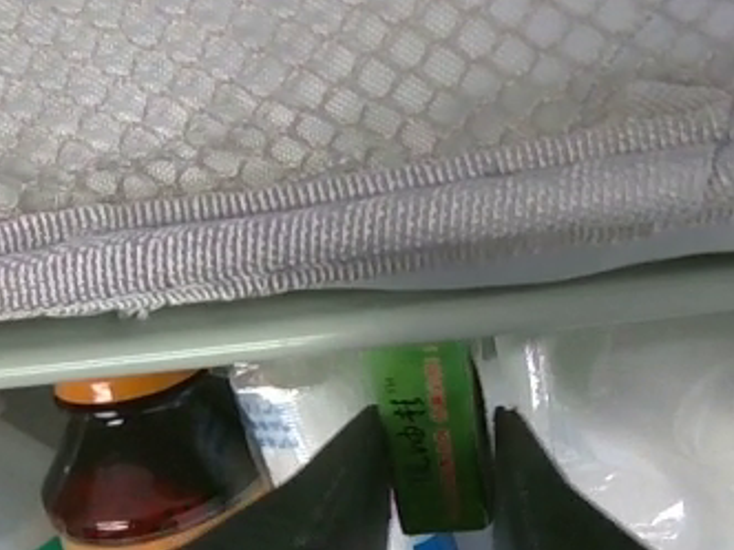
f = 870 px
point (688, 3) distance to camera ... 0.077 metres
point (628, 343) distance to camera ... 0.176 metres
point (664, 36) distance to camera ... 0.078 metres
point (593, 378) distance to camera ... 0.180 metres
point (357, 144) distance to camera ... 0.086 metres
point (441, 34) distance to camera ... 0.081 metres
